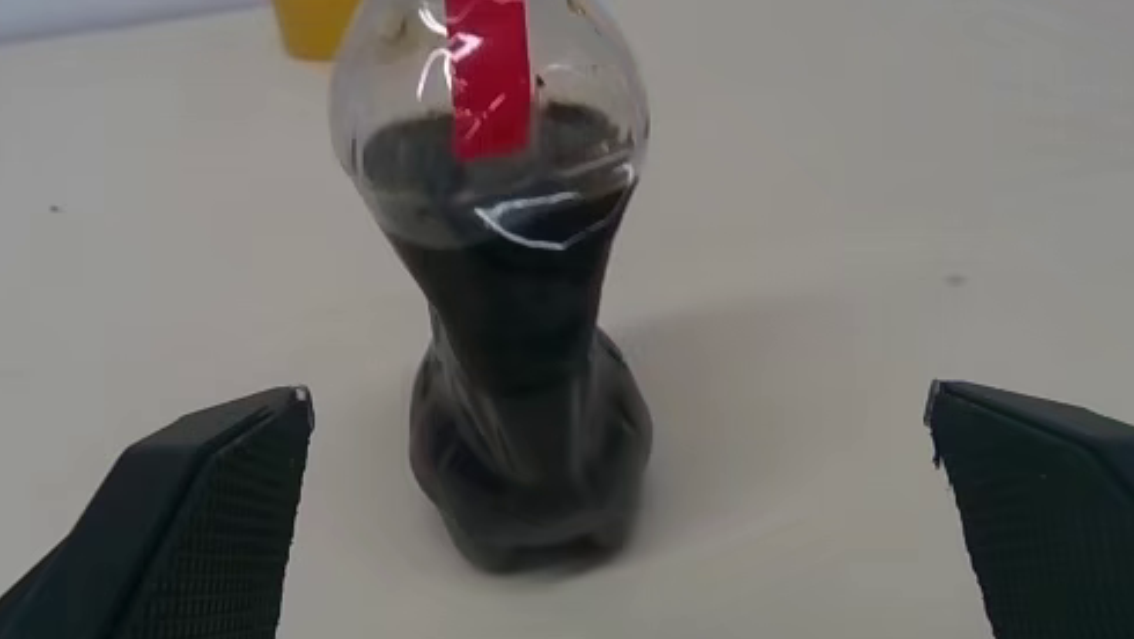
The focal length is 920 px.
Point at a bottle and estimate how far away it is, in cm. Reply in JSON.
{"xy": [489, 103], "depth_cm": 14.1}
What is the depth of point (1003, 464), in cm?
8.8
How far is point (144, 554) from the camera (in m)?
0.065
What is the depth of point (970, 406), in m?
0.094
